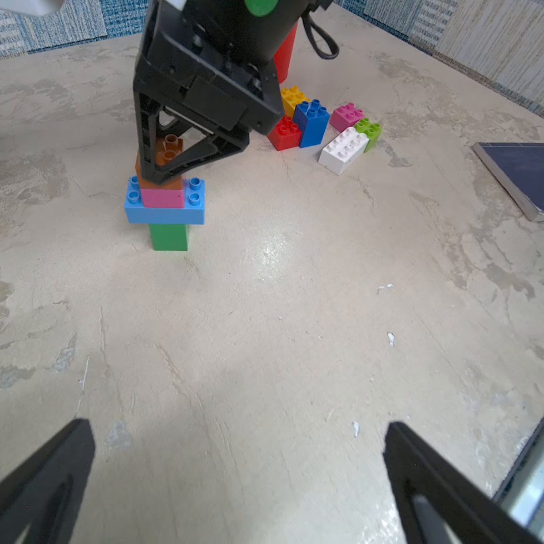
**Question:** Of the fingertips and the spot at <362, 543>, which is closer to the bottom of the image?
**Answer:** The spot at <362, 543>.

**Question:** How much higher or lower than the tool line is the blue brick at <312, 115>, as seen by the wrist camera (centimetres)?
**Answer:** Up: 7.1 cm.

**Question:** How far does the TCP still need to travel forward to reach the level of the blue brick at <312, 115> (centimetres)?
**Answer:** 33.5 cm.

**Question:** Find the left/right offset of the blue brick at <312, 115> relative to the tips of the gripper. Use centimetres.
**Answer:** Right: 8.2 cm.

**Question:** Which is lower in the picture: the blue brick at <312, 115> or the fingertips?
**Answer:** The fingertips.

